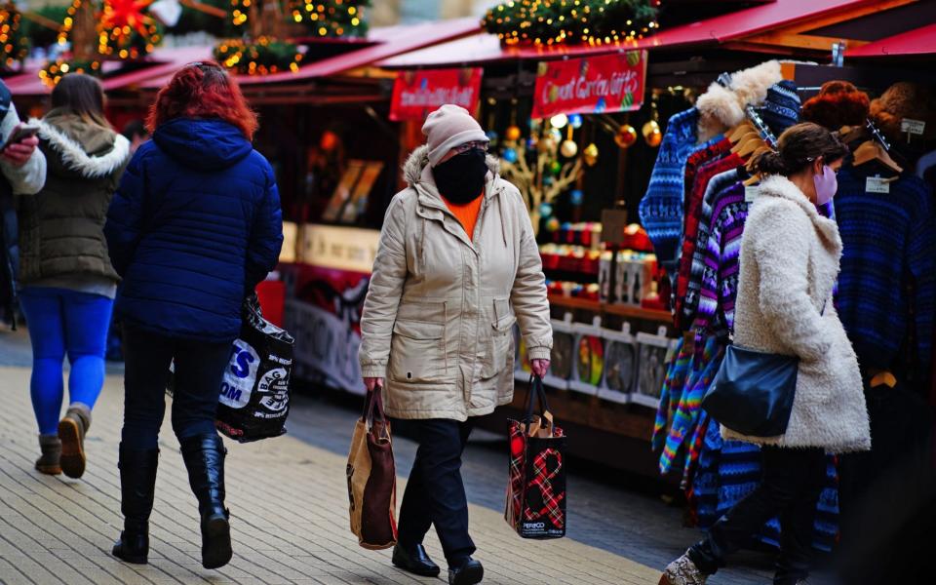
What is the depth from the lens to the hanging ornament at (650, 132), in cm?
1766.0
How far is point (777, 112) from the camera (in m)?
13.518
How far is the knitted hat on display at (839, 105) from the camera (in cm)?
1315.4
